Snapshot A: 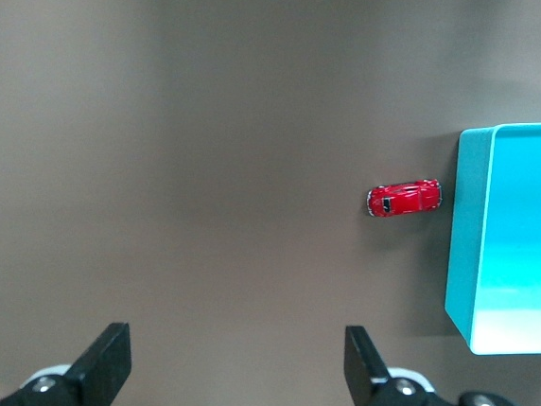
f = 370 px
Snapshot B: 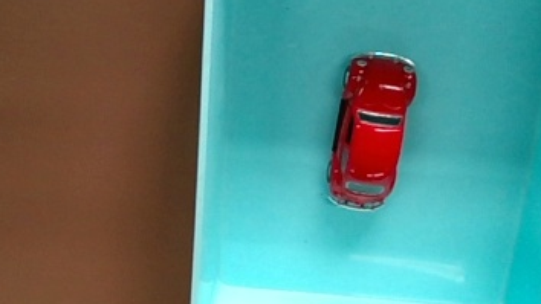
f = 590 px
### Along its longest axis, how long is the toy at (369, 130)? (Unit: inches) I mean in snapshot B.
Approx. 4.0 inches.

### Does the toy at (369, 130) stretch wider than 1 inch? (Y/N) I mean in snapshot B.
Y.

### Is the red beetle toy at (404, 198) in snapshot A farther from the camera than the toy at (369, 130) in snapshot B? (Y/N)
Y.

